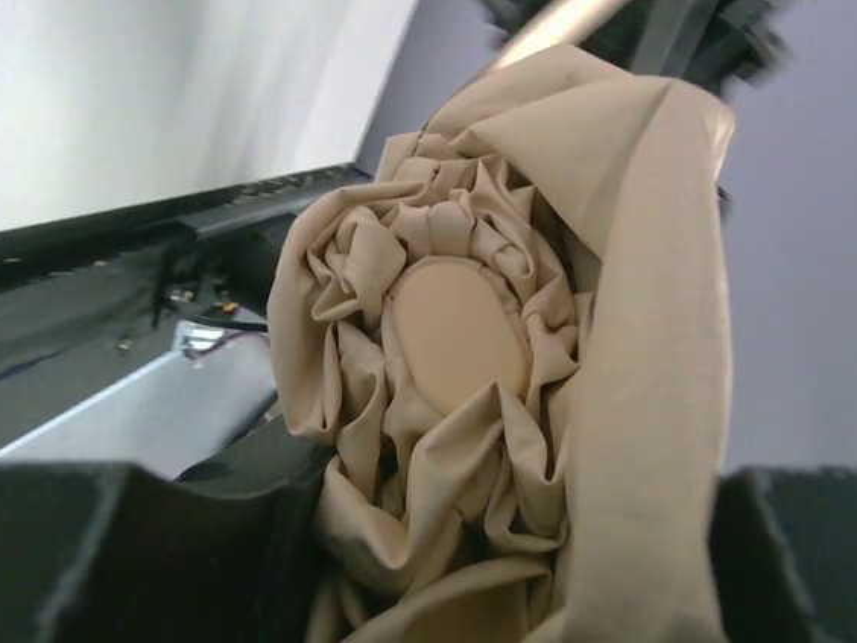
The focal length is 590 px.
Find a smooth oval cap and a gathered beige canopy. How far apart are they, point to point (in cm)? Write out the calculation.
Smooth oval cap: pixel (461, 345), depth: about 8.5 cm
Gathered beige canopy: pixel (499, 316), depth: about 8.7 cm
Gap across the image: about 0.7 cm
Depth gap = 8.7 - 8.5 = 0.2 cm
Distance = sqrt(gap across the image^2 + depth gap^2) = sqrt(0.7^2 + 0.2^2) = 0.7 cm
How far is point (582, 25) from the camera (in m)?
0.17
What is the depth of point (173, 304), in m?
0.47
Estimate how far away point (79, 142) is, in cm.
31.7
